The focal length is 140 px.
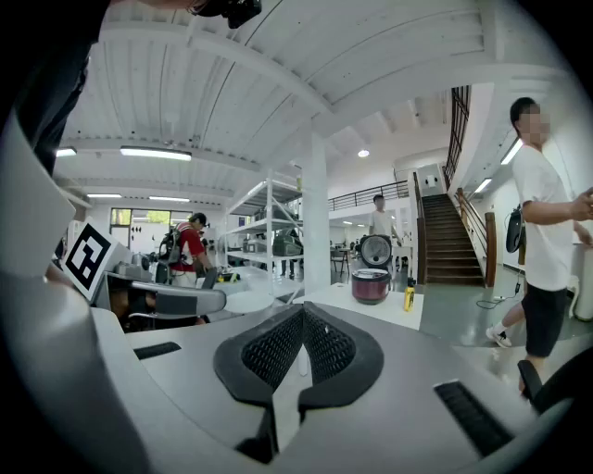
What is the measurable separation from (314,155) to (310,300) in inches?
63.01

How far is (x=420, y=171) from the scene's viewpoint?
467.9 cm

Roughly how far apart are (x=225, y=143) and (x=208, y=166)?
99.7 centimetres

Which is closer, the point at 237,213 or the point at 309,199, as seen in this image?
the point at 309,199

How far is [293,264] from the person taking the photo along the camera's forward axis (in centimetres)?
364.2

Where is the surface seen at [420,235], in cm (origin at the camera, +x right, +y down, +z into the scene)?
(221.2, -0.1, 221.6)

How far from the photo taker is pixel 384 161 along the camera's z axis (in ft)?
17.80

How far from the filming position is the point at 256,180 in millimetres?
2981

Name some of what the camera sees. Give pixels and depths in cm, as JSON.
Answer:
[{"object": "cooker", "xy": [372, 286], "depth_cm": 76.3}]

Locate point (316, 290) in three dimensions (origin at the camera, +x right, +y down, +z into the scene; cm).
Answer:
(13.9, 61.5, 150.7)

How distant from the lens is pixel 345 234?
707.6 cm

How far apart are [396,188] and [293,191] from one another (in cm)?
581.5

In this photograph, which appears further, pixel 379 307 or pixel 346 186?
pixel 346 186

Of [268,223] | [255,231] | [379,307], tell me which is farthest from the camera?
[255,231]

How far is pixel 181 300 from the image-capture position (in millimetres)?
97

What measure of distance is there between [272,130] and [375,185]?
223.54 inches

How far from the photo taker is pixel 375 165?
225.86 inches

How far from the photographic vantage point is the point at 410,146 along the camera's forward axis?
14.668ft
